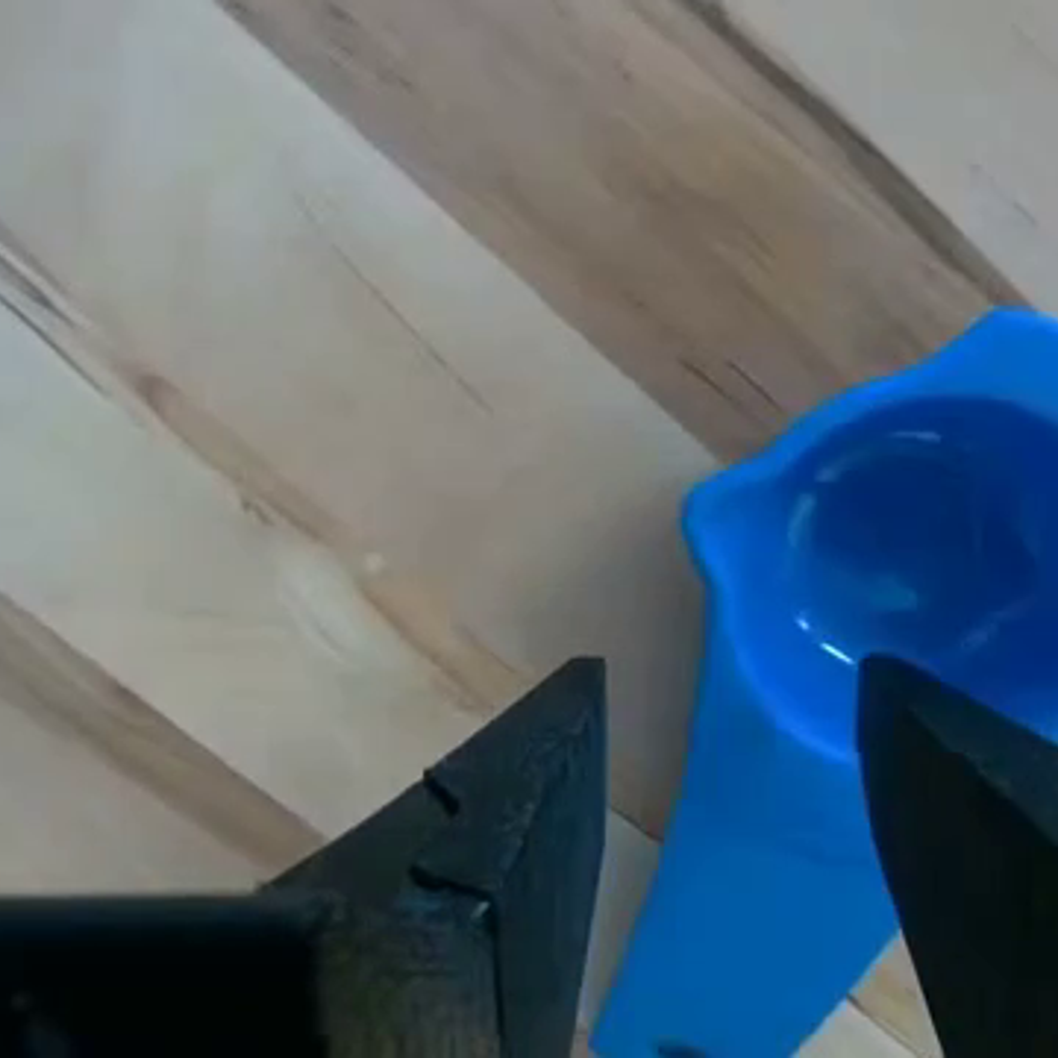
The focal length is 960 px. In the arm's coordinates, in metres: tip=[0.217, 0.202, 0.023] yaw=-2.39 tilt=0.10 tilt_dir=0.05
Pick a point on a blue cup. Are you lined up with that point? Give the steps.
Blue cup: at (944, 574)
Going straight down, the gripper lands at: (743, 658)
Offset right in the picture ≈ 0.027 m
Offset up in the picture ≈ 0.006 m
Picture right, in the arm's axes = (cos(yaw), sin(yaw)) = (cos(-2.39), sin(-2.39)) = (-0.731, -0.683)
Picture up, in the arm's axes = (-sin(yaw), cos(yaw)) = (0.683, -0.731)
Move = offset right · picture right + offset up · picture up = 0.027 · (-0.731, -0.683) + 0.006 · (0.683, -0.731) = (-0.016, -0.023) m
New position = tip + move = (0.217, 0.202) + (-0.016, -0.023) = (0.201, 0.179) m
Length of the move = √((-0.016)² + (-0.023)²) = 0.028 m
Lined up (within 0.02 m)? 0.028 ≥ 0.02, so no
